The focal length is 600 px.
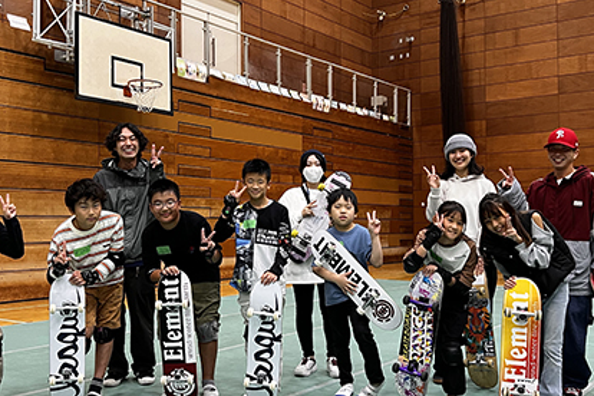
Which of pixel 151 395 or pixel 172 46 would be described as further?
pixel 172 46

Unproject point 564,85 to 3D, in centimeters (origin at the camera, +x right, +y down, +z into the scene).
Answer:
(595, -250, 1321)

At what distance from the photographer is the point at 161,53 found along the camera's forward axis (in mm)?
9232

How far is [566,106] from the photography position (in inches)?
519

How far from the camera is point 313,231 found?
4120mm

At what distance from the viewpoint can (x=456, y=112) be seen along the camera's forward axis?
14.2 metres

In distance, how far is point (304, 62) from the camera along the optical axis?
12809mm

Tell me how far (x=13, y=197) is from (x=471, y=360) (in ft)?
20.8

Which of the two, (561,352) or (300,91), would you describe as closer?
(561,352)

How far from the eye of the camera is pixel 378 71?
53.3 ft

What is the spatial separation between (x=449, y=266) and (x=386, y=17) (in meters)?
13.9

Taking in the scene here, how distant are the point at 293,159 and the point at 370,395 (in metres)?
9.00

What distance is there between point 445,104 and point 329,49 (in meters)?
3.18

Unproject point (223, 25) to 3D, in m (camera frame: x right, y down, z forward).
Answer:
(-1.48, -3.48, 12.22)

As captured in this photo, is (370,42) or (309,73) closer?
(309,73)

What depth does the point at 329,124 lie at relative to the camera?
520 inches

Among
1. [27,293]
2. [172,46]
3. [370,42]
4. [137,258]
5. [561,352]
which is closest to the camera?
[561,352]

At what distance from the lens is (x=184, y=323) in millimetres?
3407

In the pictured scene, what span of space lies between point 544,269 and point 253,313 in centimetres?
160

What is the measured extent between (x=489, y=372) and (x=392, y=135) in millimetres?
11869

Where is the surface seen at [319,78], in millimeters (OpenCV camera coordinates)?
(494, -2629, 13233)

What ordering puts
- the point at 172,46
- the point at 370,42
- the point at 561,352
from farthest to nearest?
the point at 370,42
the point at 172,46
the point at 561,352

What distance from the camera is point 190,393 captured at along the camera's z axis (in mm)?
3370
